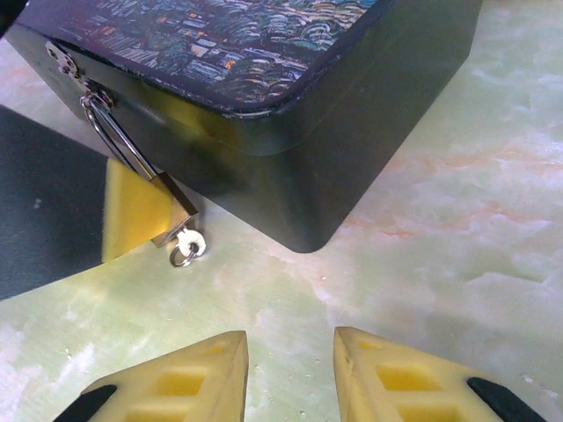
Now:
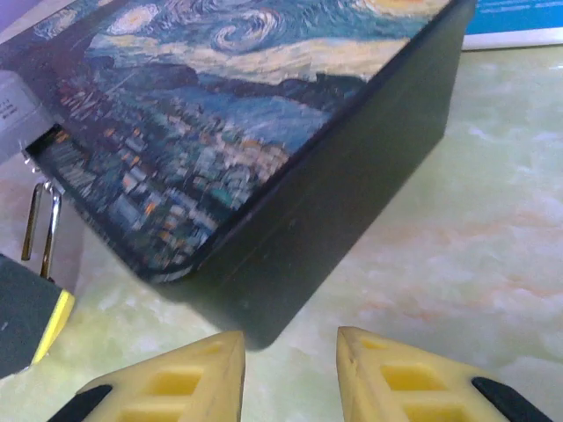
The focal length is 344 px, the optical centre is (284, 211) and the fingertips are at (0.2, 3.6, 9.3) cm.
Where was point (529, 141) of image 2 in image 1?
[532, 82]
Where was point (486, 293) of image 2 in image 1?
[463, 216]
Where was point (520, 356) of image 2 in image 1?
[486, 272]
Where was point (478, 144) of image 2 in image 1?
[480, 84]
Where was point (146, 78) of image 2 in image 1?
out of view
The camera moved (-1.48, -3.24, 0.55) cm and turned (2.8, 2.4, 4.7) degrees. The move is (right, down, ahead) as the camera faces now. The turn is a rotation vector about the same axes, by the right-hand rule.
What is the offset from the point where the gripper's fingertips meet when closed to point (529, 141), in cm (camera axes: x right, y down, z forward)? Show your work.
Same point in image 1: (532, 82)
Lens distortion: small
With the camera's turn undone = (532, 82) rotated by (-2.8, -2.4, -4.7) degrees = (497, 86)
Disparity in y = 86 - 141 = -55 px
Pixels from centre = 86 - 211 = -125 px
Depth = (focal length * move down - pixels from centre * move ahead) / disparity = (344 * (-3.24) - (-125) * 0.55) / (-55) = (-1114.56 - (-68.75)) / (-55) = -1045.81 / (-55) = 19.0 cm
Right of the camera ~ 13.8 cm
Down from the camera ~ -3.9 cm
Offset = (right, down, depth) - fingertips = (13.8, -3.9, 19.0) - (0.2, 3.6, 9.3) = (13.6, -7.5, 9.7) cm
If I closed now, would that point be between the fingertips? no
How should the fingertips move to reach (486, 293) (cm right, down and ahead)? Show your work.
Same point in image 1: (463, 216)
Lens distortion: small
With the camera's turn undone = (463, 216) rotated by (-2.8, -2.4, -4.7) degrees = (446, 219)
Disparity in y = 219 - 293 = -74 px
Pixels from centre = 219 - 211 = 8 px
Depth = (focal length * move down - pixels from centre * move ahead) / disparity = (344 * (-3.24) - 8 * 0.55) / (-74) = (-1114.56 - 4.4) / (-74) = -1118.96 / (-74) = 15.1 cm
Right of the camera = (x - centre x) * depth / focal length = (486 - 284) * 15.1 / 344 = 8.9 cm
Down from the camera = (y - centre y) * depth / focal length = (293 - 211) * 15.1 / 344 = 3.6 cm
Offset = (right, down, depth) - fingertips = (8.9, 3.6, 15.1) - (0.2, 3.6, 9.3) = (8.7, 0.0, 5.8) cm
If I closed now, would that point be between the fingertips? no
